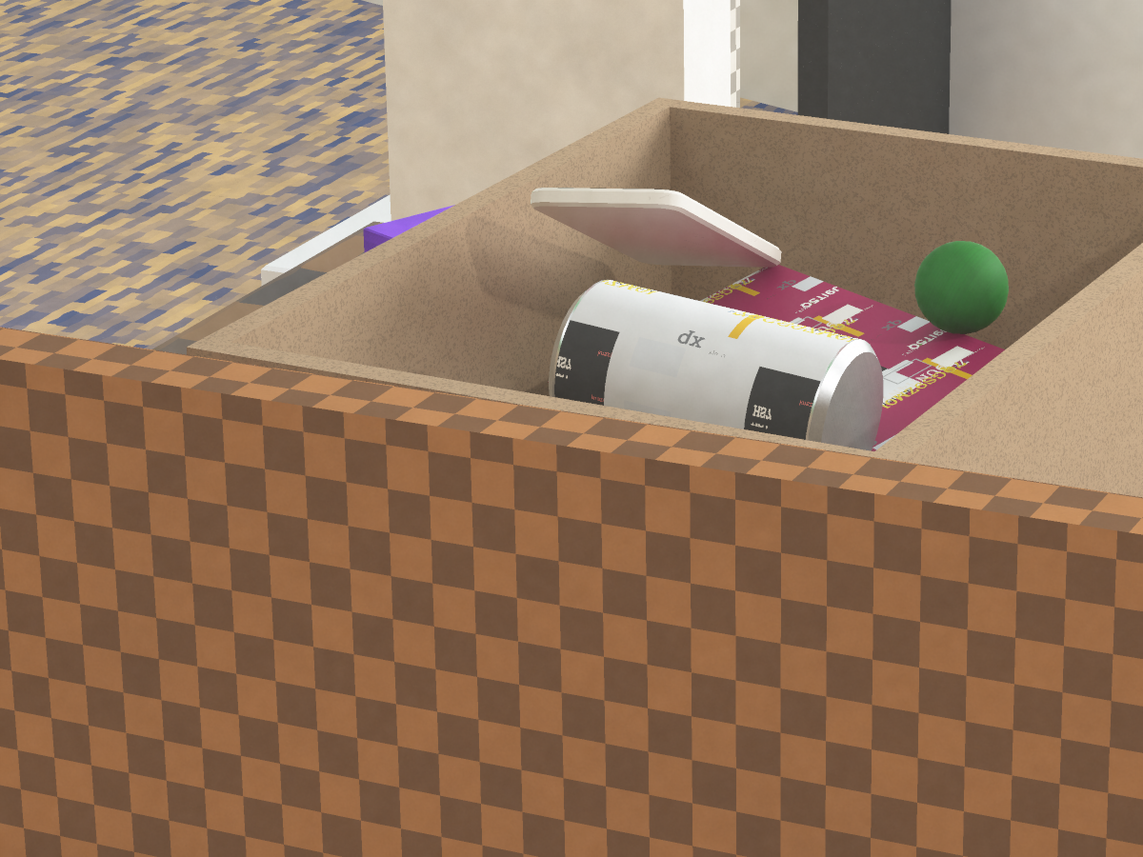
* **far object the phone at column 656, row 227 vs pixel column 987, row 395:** phone at column 656, row 227
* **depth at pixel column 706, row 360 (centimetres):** 147
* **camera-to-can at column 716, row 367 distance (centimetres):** 146
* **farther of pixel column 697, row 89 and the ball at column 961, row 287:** pixel column 697, row 89
